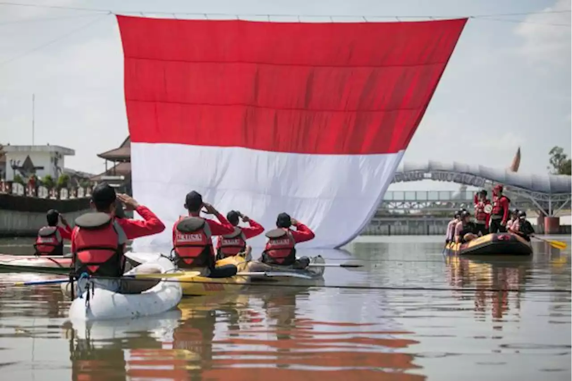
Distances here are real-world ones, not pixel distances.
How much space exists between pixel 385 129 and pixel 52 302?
21.8m

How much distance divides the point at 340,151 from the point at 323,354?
25708 mm

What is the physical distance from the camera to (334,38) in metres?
34.3

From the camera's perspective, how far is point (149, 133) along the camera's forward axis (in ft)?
114

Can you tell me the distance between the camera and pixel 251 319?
1217cm

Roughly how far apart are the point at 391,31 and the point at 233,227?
61.1 feet

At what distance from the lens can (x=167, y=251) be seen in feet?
109

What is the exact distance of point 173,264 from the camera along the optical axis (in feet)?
49.6

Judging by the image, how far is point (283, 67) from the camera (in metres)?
34.3

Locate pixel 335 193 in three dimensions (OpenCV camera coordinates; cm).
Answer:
(178, 12, 3450)

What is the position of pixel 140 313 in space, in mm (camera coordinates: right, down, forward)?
(-1800, 1523, 12008)

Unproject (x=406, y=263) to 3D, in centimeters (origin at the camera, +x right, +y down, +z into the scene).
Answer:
(341, 207, 2738)

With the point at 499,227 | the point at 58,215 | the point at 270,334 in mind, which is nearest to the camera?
the point at 270,334

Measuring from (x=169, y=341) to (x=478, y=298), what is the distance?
257 inches

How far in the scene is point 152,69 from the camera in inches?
1352

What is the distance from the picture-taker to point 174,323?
1160cm

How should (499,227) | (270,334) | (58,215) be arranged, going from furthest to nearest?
(499,227) > (58,215) > (270,334)

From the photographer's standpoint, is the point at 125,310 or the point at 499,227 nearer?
the point at 125,310

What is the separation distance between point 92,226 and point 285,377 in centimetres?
446

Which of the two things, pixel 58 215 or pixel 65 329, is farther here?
pixel 58 215

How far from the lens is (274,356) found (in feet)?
29.5

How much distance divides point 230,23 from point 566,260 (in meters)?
13.9
